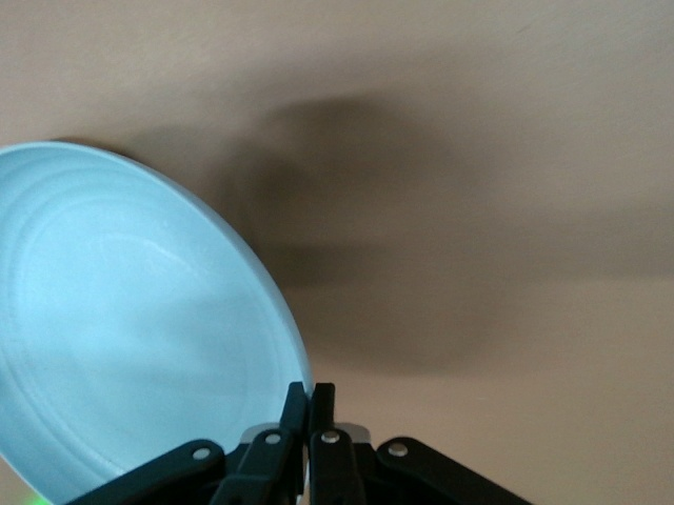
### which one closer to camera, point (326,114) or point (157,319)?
point (157,319)

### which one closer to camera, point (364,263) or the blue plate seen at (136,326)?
blue plate seen at (136,326)

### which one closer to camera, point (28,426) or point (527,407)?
point (28,426)

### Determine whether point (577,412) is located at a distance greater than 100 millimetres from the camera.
Yes.

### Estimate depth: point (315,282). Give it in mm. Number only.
295

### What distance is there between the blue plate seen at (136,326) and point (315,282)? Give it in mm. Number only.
138

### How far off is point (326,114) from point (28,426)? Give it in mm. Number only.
221

